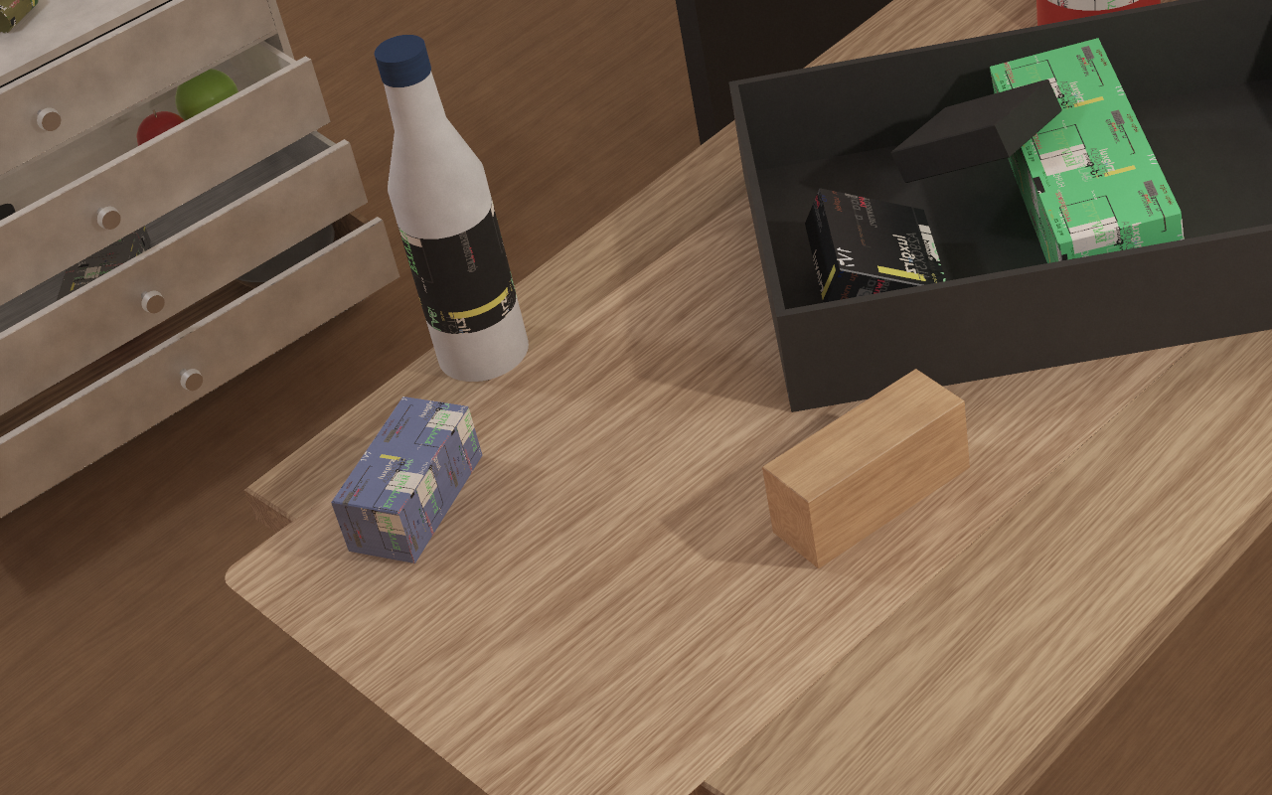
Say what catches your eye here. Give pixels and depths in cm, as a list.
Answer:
- bottle (448, 225): 124.8 cm

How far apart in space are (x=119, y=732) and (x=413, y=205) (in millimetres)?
1294

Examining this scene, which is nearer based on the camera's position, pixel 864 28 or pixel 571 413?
pixel 571 413

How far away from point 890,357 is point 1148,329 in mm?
154

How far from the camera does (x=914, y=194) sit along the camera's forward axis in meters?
1.40

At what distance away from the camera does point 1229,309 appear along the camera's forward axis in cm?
122.9

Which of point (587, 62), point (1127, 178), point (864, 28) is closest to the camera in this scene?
point (1127, 178)

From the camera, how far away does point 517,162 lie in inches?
121.57

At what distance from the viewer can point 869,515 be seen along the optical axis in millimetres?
1158

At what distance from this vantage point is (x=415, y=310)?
2853 millimetres

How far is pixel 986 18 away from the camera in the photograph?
155.3cm

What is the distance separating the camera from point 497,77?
10.761 ft

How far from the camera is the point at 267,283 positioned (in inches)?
101.81

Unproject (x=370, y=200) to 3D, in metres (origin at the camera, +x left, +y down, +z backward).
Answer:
(0.395, -0.293, -3.077)

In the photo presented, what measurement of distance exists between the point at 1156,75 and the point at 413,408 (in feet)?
1.86

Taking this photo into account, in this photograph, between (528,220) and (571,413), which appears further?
(528,220)

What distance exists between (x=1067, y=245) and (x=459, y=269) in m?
0.37

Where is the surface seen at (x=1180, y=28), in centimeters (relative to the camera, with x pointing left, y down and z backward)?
(-36.7, -24.9, -139.8)
